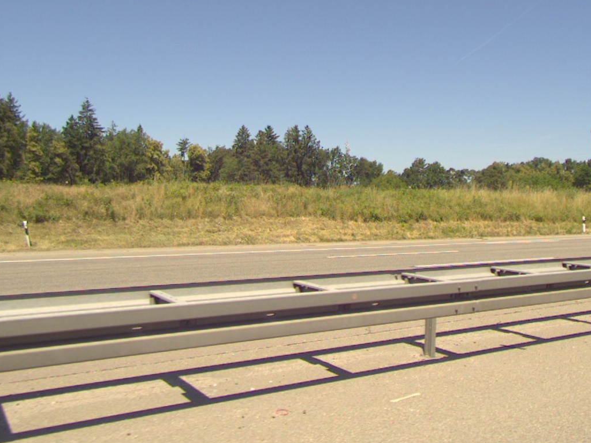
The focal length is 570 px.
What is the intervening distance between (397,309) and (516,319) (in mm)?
2858

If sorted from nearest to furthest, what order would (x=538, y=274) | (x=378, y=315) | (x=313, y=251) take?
1. (x=378, y=315)
2. (x=538, y=274)
3. (x=313, y=251)

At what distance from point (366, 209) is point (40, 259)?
25534 mm

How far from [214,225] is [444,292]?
830 inches

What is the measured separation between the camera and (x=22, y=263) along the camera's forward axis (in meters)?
7.55

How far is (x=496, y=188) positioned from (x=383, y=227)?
51.1 feet

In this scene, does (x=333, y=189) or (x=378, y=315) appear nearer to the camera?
(x=378, y=315)

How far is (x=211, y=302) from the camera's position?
3870 mm

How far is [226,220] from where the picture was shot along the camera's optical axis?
26515 mm

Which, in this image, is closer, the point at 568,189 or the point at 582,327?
the point at 582,327

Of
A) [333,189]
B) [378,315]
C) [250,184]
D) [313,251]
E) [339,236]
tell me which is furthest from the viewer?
[333,189]

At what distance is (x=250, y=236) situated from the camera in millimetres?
25562

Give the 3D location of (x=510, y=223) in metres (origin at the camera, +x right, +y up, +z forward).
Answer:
(13.78, -0.07, 37.28)

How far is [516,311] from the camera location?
302 inches

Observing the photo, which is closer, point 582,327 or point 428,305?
point 428,305

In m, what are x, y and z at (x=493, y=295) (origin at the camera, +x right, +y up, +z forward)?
(1.85, -0.66, 5.50)

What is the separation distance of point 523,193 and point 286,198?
21.1 metres

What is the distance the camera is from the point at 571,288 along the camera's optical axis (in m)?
6.21

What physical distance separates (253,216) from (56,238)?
66.0ft

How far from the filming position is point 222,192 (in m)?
27.9

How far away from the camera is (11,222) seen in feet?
24.3

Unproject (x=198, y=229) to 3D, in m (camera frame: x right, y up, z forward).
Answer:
(-4.33, -0.31, 25.12)

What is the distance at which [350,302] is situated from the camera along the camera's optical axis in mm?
4611
